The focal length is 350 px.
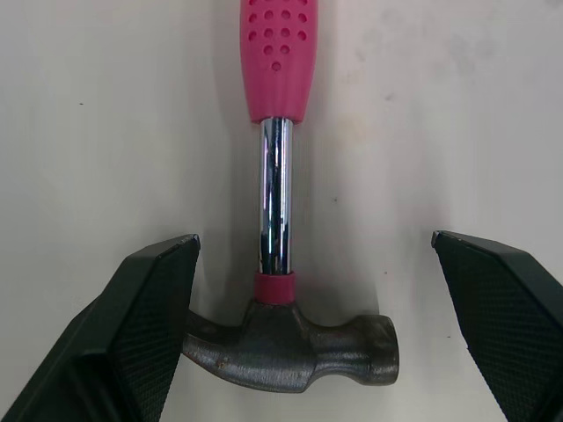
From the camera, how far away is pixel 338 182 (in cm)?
10.6

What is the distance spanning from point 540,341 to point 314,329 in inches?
2.09

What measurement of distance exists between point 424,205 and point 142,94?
0.091 metres

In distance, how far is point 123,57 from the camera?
105 millimetres

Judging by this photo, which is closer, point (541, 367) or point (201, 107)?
point (541, 367)

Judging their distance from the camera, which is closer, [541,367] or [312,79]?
[541,367]

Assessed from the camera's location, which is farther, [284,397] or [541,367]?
[284,397]

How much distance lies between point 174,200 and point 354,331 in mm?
64

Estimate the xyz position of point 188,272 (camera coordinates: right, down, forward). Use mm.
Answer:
(-24, 15, 88)

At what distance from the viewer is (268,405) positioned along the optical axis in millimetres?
109

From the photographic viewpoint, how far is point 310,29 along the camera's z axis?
0.312ft

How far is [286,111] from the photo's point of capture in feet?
0.314

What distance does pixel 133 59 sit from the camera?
10.5 cm

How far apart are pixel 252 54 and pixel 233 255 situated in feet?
0.188

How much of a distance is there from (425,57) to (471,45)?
16 mm

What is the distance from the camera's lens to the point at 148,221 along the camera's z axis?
10.4 cm

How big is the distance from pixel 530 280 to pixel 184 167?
89mm

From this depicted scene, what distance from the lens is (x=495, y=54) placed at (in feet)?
0.359

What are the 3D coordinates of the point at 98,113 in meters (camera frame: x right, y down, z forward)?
(-0.055, -0.030, 0.104)

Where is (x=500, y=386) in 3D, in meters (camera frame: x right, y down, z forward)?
(0.045, 0.036, 0.073)

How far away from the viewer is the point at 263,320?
9.6 centimetres
